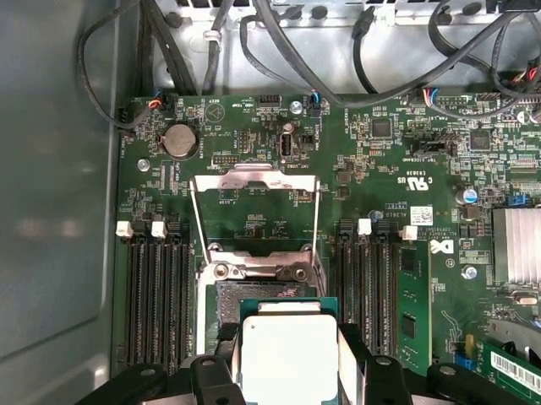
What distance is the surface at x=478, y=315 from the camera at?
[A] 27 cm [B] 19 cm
B
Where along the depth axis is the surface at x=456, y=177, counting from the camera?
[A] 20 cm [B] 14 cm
A
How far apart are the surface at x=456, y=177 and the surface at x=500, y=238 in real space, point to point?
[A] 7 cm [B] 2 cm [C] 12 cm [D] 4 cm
D
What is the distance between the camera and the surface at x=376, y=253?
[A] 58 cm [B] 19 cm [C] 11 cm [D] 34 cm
B
